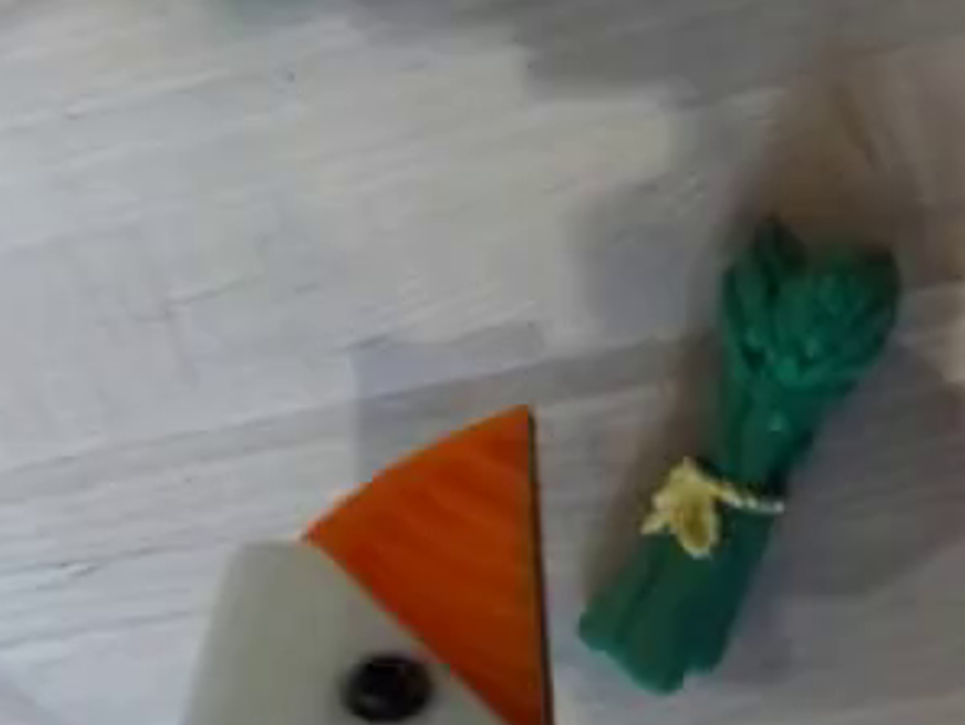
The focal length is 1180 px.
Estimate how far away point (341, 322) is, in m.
0.25
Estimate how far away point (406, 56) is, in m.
0.24
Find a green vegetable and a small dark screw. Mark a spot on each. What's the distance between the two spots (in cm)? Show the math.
Green vegetable: pixel (807, 299), depth ≈ 21.6 cm
Small dark screw: pixel (383, 694), depth ≈ 11.9 cm
Gap in the image plane ≈ 8.1 cm
Depth gap = 21.6 - 11.9 = 9.7 cm
Distance = sqrt(gap in the image plane^2 + depth gap^2) = sqrt(8.1^2 + 9.7^2) = 12.6 cm
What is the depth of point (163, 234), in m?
0.25
